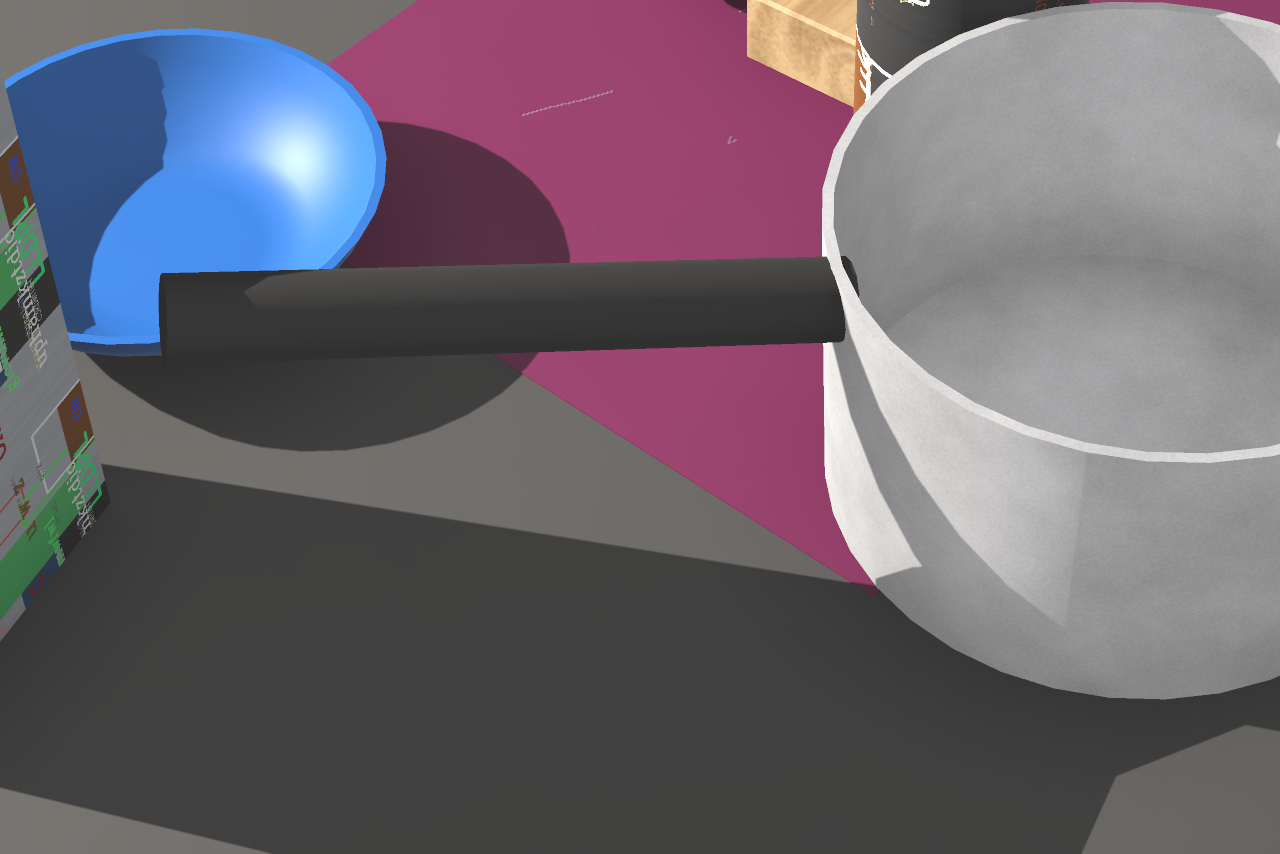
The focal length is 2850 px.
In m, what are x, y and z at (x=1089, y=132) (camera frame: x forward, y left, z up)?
(0.812, -0.128, 0.084)

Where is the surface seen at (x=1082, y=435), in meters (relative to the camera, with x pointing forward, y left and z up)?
(0.797, -0.124, -0.002)

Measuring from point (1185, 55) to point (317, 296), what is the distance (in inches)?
10.33

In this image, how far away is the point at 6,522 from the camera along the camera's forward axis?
74.7 centimetres

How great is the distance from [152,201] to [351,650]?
0.187 meters

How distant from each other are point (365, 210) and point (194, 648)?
144 mm

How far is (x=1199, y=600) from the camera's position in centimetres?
70.9

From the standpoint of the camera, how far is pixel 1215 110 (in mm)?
799

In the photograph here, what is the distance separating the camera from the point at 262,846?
718mm

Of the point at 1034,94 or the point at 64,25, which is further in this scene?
the point at 64,25

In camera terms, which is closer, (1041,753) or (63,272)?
(1041,753)

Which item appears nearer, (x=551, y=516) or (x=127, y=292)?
(x=551, y=516)

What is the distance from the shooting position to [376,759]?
735mm

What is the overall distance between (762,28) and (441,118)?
10.6 centimetres

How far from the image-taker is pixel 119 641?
763 mm

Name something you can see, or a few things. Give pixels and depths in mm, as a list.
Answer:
- pot [1017,283]: 839 mm

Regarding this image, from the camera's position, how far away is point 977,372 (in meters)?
0.815

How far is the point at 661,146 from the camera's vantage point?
890 mm
